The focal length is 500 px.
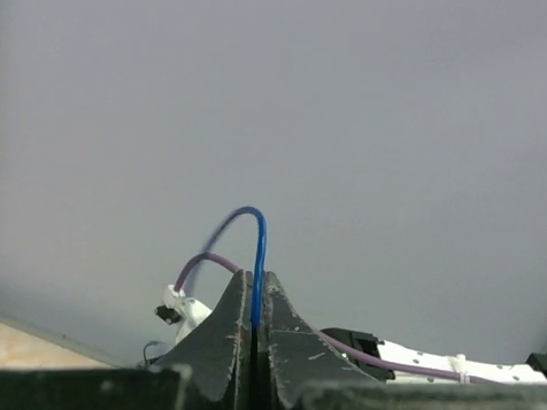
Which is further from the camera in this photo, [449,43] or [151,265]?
[151,265]

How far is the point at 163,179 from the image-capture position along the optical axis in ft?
2.683

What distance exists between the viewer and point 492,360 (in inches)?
32.69

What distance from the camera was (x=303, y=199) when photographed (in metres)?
0.789

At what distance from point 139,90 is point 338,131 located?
31.4cm

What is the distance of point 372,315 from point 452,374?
0.365 metres

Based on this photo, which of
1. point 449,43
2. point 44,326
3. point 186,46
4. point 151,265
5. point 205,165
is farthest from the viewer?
point 44,326

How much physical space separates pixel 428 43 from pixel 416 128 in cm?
11.6

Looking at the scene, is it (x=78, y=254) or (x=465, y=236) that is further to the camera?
(x=78, y=254)

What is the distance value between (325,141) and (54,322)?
2.123 ft

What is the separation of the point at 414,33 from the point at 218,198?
14.92 inches

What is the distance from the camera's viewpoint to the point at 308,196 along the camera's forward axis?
0.787m

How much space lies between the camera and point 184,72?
74.9cm

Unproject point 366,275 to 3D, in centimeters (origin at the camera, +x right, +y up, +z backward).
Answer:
(15.1, -11.5, -81.7)

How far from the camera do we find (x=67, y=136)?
81.8 cm

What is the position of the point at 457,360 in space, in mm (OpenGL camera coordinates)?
(183, -155, -495)

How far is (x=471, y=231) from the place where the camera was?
763mm

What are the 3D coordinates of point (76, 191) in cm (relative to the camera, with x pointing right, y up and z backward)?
(-34.4, 2.4, -85.3)

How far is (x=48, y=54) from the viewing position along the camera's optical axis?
77.4 cm

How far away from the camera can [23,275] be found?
93.7 centimetres

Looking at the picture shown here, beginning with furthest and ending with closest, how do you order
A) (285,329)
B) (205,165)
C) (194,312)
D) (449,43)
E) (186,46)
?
(205,165), (186,46), (449,43), (194,312), (285,329)

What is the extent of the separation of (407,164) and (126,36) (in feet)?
1.513
